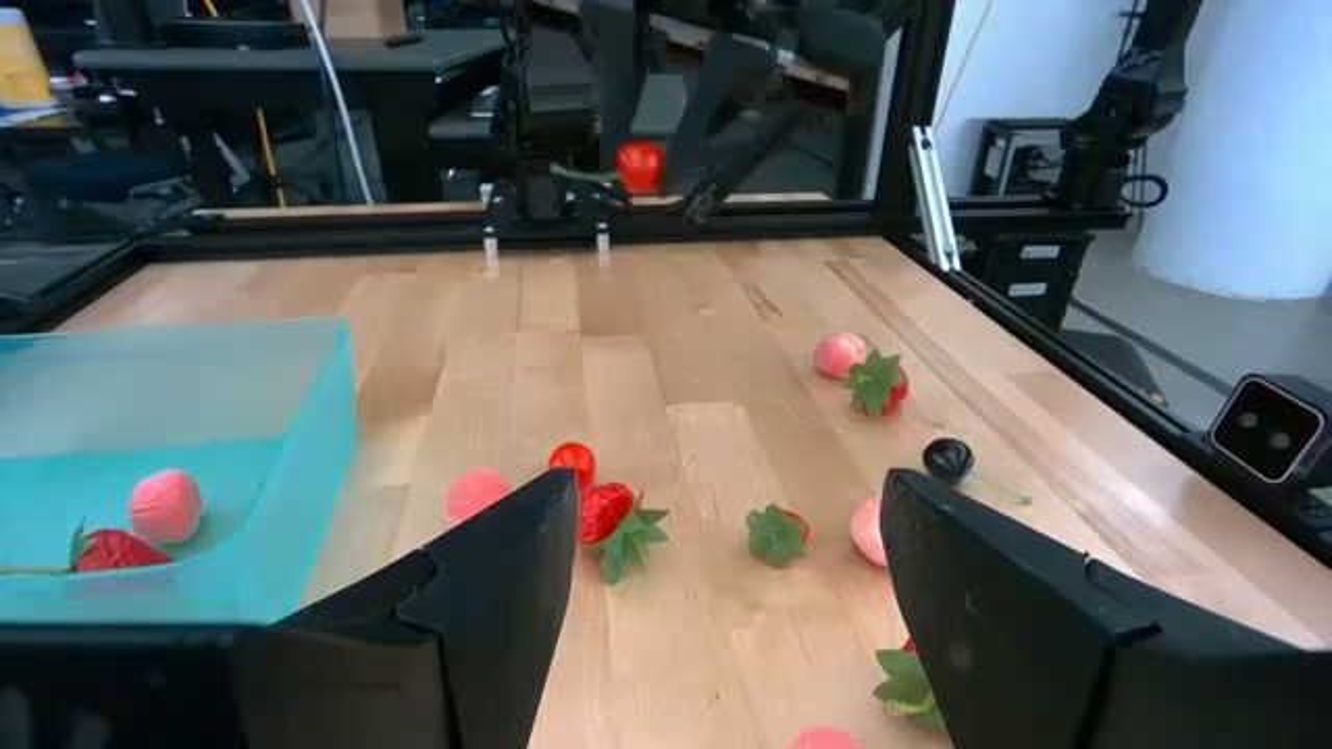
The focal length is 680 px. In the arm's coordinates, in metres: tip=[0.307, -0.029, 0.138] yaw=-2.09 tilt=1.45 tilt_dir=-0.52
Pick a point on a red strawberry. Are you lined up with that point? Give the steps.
Red strawberry: pixel (109, 550)
Going straight down, the gripper lands: below the picture
Error right in the picture: about -0.229 m
Error up in the picture: about 0.112 m
Picture right, in the arm's axes = (cos(yaw), sin(yaw)) = (cos(-2.09), sin(-2.09)) = (-0.496, -0.868)
Picture up, in the arm's axes = (-sin(yaw), cos(yaw)) = (0.868, -0.496)
Move = error right * picture right + error up * picture up = -0.229 * (-0.496, -0.868) + 0.112 * (0.868, -0.496) = (0.211, 0.143) m
New position = tip + move = (0.307, -0.029) + (0.211, 0.143) = (0.518, 0.114) m
Length of the move = sqrt(0.211^2 + 0.143^2) = 0.255 m
Lined up (within 0.02 m)? 0.255 >= 0.02, so no
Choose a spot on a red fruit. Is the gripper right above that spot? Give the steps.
Red fruit: pixel (608, 500)
Going straight down, the gripper lands: below the picture
Error right in the picture: about -0.037 m
Error up in the picture: about 0.149 m
Picture right, in the arm's axes = (cos(yaw), sin(yaw)) = (cos(-2.09), sin(-2.09)) = (-0.496, -0.868)
Picture up, in the arm's axes = (-sin(yaw), cos(yaw)) = (0.868, -0.496)
Move = error right * picture right + error up * picture up = -0.037 * (-0.496, -0.868) + 0.149 * (0.868, -0.496) = (0.148, -0.042) m
New position = tip + move = (0.307, -0.029) + (0.148, -0.042) = (0.455, -0.071) m
Length of the move = sqrt(0.148^2 + (-0.042)^2) = 0.154 m
Lined up (within 0.02 m)? 0.154 >= 0.02, so no
